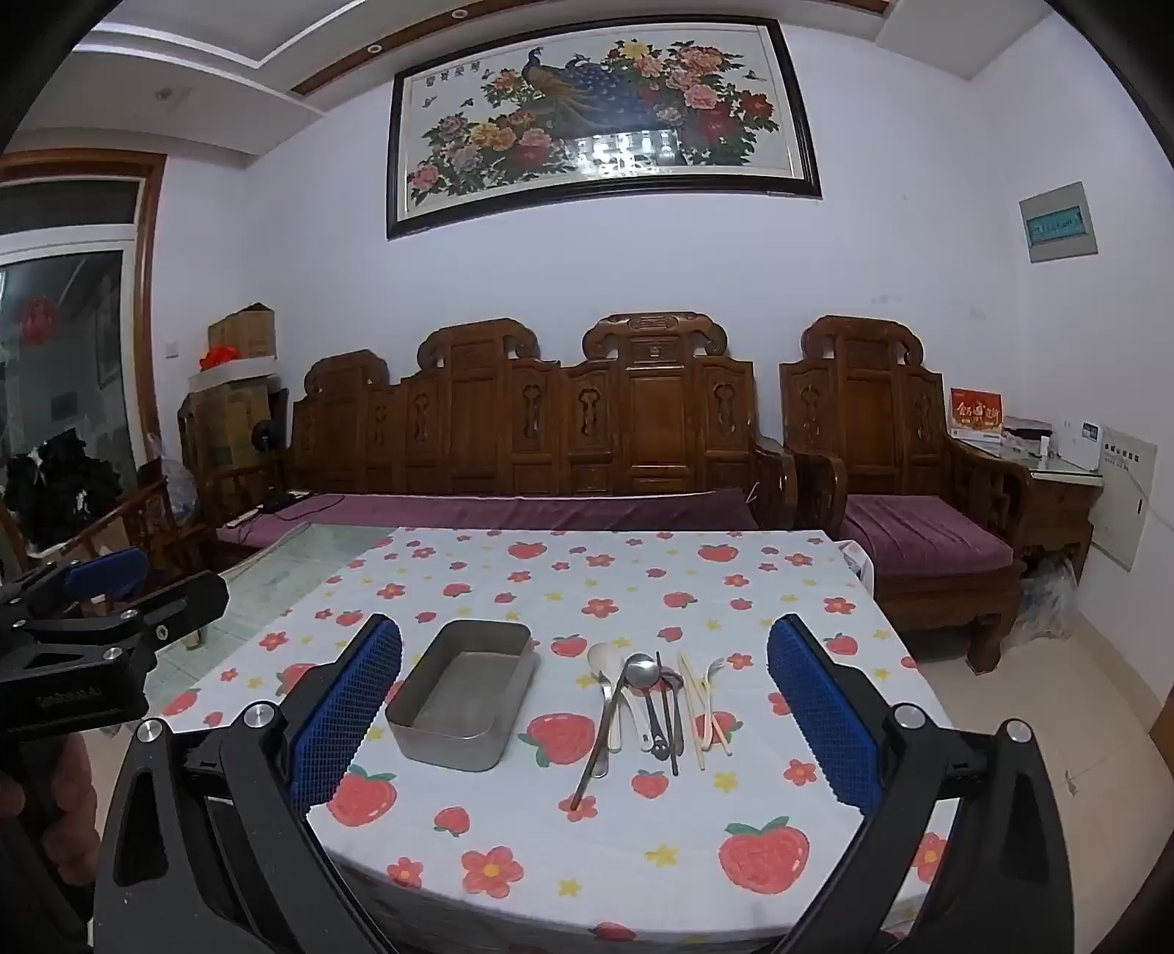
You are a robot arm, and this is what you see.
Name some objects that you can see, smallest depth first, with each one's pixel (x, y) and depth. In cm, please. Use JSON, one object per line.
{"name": "gray metal tray", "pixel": [458, 707], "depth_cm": 48.0}
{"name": "metal spoon", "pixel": [640, 671], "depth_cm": 51.4}
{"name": "white spoon", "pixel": [607, 667], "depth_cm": 51.6}
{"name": "white spoon", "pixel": [615, 661], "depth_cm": 52.4}
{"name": "wooden armchair", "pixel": [938, 518], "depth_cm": 109.3}
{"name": "wooden sofa", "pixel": [657, 403], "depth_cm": 157.0}
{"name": "cardboard box", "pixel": [217, 423], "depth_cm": 159.1}
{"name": "cardboard box", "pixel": [251, 330], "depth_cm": 174.1}

